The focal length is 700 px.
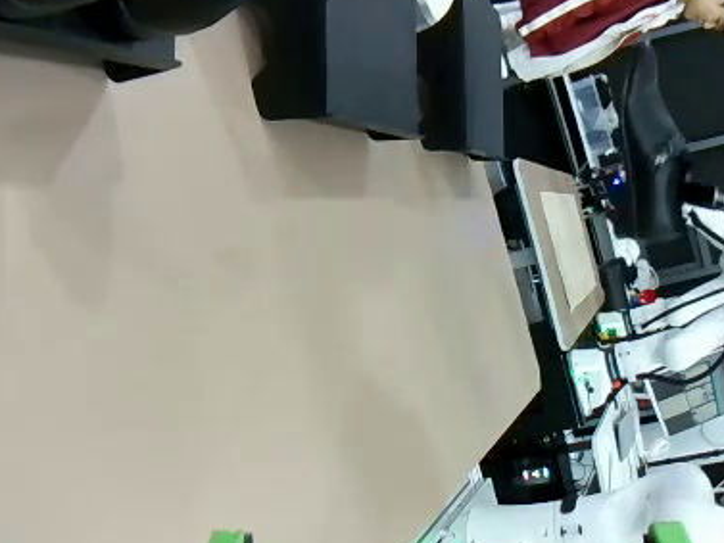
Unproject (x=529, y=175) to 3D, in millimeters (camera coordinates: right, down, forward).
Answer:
(503, -300, 2079)

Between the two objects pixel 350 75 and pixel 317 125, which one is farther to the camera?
pixel 317 125

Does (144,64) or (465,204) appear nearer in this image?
(144,64)

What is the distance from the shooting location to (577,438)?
2126 millimetres

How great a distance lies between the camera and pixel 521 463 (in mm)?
2530

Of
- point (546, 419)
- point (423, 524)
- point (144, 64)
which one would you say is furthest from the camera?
point (546, 419)

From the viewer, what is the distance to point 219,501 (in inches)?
16.29

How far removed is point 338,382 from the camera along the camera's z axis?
582 mm

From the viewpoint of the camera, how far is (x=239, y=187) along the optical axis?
52.8cm

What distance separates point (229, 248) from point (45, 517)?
0.800 feet

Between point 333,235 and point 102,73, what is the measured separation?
28.4cm

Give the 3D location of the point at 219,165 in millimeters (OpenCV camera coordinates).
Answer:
(-107, -80, 512)

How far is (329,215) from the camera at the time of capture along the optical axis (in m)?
0.647

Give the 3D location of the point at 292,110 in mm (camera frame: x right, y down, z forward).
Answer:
(-59, -135, 573)

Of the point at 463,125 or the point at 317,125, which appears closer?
the point at 317,125

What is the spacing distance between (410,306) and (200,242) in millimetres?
340

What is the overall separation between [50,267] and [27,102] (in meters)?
0.096

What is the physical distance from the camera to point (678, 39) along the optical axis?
14.592 feet

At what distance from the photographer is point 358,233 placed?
0.697 meters

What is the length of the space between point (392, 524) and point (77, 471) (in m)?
0.339

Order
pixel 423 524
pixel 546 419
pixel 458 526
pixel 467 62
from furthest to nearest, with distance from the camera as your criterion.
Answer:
pixel 546 419 > pixel 458 526 > pixel 467 62 > pixel 423 524

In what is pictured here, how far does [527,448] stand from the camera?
2507mm

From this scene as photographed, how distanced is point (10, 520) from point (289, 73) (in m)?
0.414
